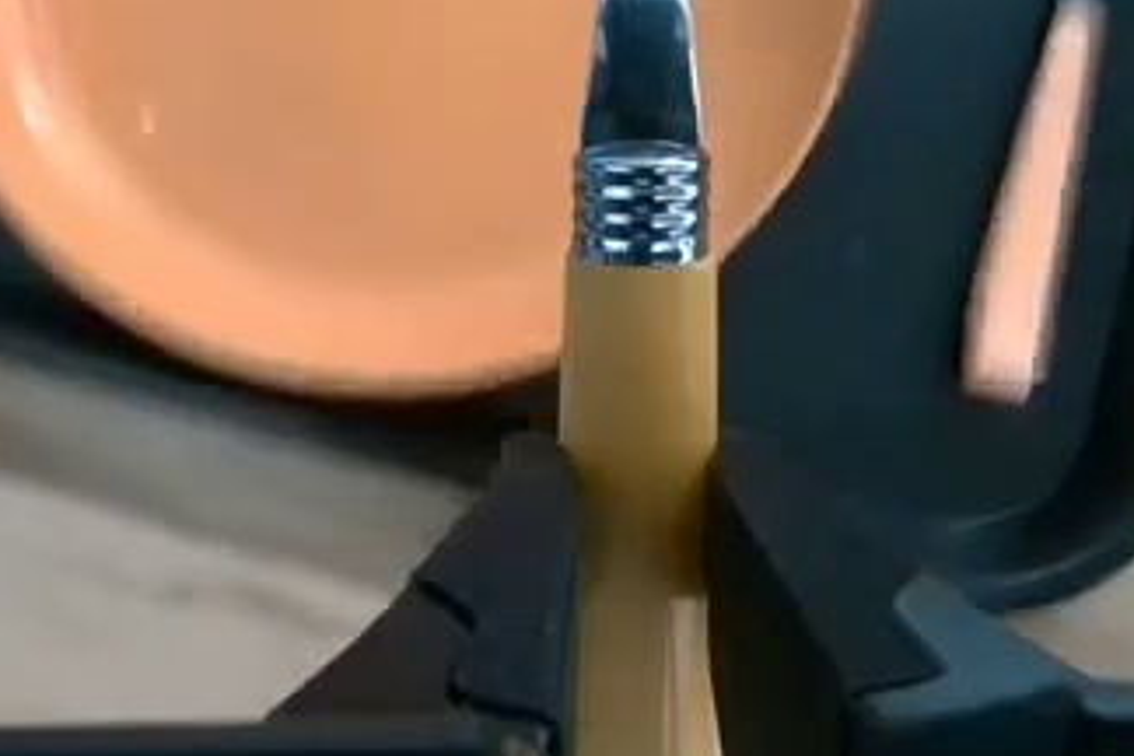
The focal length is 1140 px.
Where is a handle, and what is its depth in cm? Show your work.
Pixel: (1027, 246)
Edges: (998, 395), (1066, 2)
Size in pixels = sqrt((1066 - 998)^2 + (395 - 2)^2) = 399 px
Real size ≈ 11.7 cm
Depth = focal length * real size / size in pixels = 1140 * 11.7 / 399 = 33.4 cm
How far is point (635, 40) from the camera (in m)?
0.098
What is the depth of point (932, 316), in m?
0.324
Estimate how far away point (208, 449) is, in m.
0.314
